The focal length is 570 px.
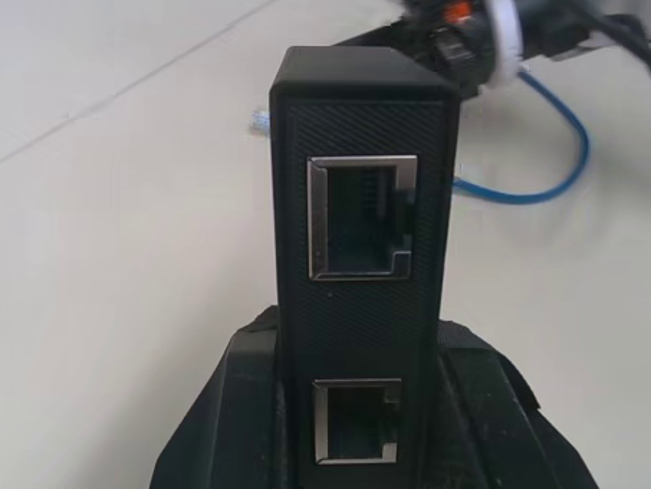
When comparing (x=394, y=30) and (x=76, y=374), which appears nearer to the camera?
(x=76, y=374)

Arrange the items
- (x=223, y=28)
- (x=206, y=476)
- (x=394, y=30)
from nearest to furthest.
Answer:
(x=206, y=476), (x=394, y=30), (x=223, y=28)

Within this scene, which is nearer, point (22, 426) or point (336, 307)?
point (336, 307)

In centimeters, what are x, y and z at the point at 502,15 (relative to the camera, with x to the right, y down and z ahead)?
(8.6, -11.2, 28.9)

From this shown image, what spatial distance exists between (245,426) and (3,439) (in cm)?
16.7

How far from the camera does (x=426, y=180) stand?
0.07 metres

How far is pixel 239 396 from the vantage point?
6.8 centimetres

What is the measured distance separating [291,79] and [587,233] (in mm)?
304

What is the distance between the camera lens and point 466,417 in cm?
6.7

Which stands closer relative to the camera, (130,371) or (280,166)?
(280,166)

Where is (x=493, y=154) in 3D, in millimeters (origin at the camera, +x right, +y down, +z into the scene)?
(104, -55, 362)

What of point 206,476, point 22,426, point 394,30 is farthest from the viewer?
point 394,30

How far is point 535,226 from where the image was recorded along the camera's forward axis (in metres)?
0.32

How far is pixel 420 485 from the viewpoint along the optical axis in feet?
0.26

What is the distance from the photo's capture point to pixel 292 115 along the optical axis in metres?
0.07

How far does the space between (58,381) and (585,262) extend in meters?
0.27

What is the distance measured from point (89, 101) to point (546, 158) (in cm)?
28.2

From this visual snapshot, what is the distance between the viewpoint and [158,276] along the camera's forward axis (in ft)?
0.81

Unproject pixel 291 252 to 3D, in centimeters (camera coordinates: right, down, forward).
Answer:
(-0.4, 0.1, 6.9)

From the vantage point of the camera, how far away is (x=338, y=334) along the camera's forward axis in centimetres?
7.2

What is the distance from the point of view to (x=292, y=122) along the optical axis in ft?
0.22

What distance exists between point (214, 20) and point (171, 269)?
0.25 metres

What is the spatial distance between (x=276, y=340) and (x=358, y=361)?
1.4 cm
